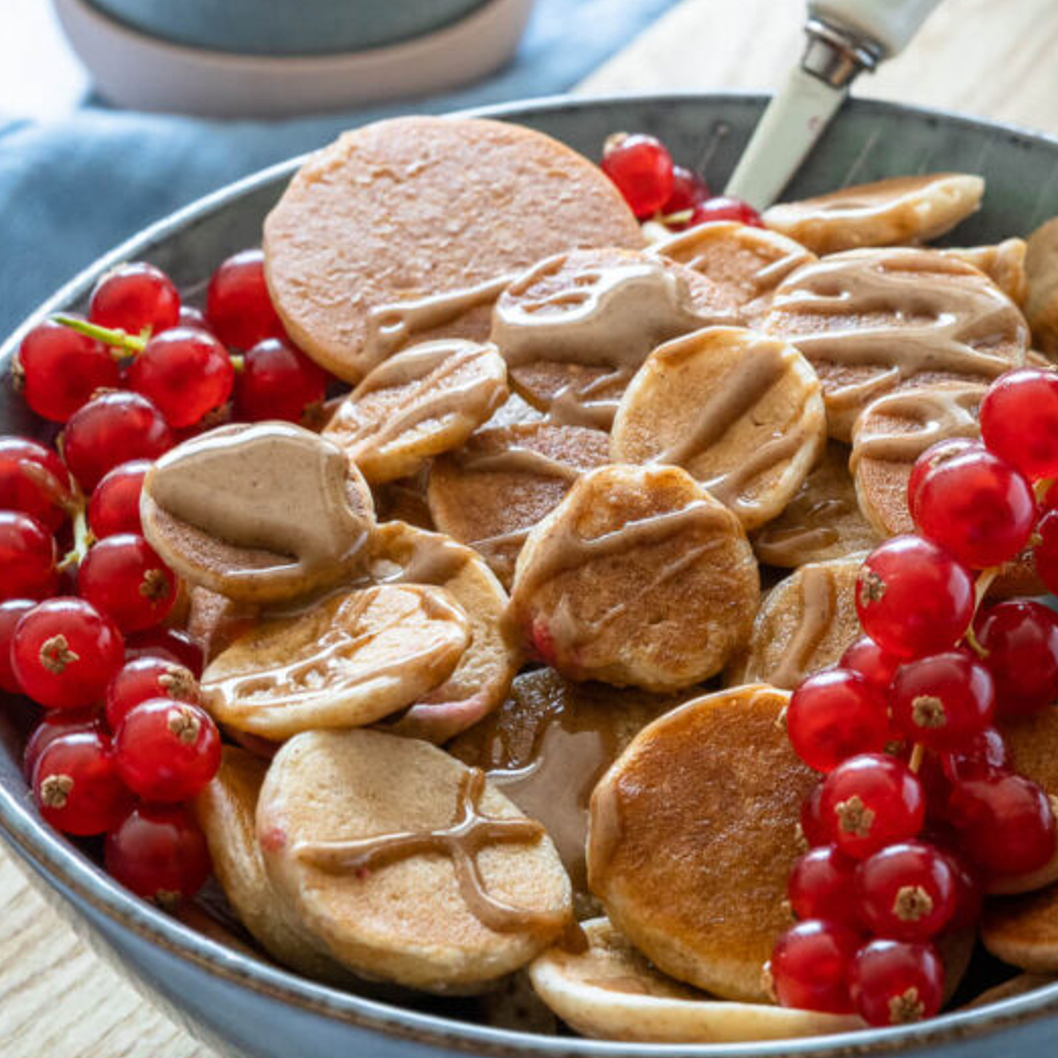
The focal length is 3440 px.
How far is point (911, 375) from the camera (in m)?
0.351
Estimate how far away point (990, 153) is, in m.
0.390
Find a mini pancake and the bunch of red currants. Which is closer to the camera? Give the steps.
Mini pancake: pixel (426, 230), depth ≈ 37.0 cm
Bunch of red currants: pixel (957, 686), depth ≈ 31.1 cm
Depths: 31.1 < 37.0
Closer: bunch of red currants
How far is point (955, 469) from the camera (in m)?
0.318
